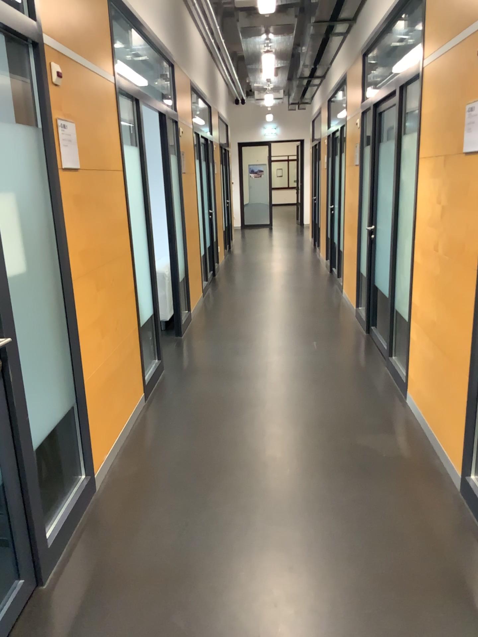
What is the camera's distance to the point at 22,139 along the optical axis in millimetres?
2049

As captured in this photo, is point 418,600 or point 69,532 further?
point 69,532

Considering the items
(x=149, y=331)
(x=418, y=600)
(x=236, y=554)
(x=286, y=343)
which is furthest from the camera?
(x=286, y=343)

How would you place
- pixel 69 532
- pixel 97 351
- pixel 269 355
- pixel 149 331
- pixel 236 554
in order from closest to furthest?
pixel 236 554 < pixel 69 532 < pixel 97 351 < pixel 149 331 < pixel 269 355

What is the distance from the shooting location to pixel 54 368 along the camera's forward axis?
2.27 meters

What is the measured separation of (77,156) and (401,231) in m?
2.23

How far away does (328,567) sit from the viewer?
6.86 ft

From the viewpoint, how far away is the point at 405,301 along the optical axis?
3623 millimetres

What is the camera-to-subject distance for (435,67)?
257cm

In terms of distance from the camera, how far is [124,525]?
2396 mm

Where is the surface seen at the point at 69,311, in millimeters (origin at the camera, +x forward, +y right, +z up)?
(2383, -760, 2)

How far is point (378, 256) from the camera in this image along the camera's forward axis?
425 centimetres

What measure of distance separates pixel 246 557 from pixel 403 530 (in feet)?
2.29

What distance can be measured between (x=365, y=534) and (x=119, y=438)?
5.01 ft

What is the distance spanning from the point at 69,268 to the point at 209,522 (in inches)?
51.8

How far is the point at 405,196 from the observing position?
3.58 meters

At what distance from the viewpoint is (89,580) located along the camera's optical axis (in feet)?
6.79

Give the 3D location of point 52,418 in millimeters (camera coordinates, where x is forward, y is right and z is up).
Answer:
(2258, -795, -457)

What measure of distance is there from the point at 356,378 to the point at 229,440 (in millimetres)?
1294

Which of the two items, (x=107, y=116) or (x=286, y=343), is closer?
(x=107, y=116)

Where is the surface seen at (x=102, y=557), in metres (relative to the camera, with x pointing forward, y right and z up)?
(2.19, -0.56, -1.02)

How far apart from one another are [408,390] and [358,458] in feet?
1.65
